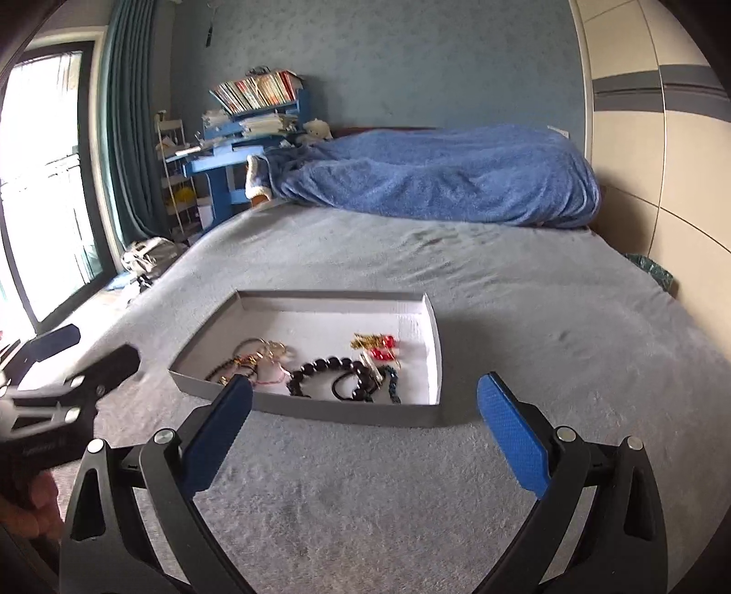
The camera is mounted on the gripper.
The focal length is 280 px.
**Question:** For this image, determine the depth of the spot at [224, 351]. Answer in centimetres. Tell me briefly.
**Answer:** Depth: 33.9 centimeters.

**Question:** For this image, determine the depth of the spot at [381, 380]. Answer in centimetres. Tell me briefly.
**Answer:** Depth: 28.6 centimeters.

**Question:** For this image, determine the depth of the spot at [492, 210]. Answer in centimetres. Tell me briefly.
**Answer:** Depth: 84.4 centimeters.

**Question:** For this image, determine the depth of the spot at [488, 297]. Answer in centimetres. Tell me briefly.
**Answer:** Depth: 43.9 centimeters.

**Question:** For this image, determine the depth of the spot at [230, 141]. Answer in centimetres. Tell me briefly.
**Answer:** Depth: 127.3 centimeters.

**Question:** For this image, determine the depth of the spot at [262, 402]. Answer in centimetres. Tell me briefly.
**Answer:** Depth: 24.7 centimeters.

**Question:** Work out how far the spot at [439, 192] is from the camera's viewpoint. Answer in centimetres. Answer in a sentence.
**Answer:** That's 89.5 centimeters.

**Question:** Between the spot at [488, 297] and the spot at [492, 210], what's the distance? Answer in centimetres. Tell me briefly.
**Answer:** About 55.1 centimeters, straight-line.

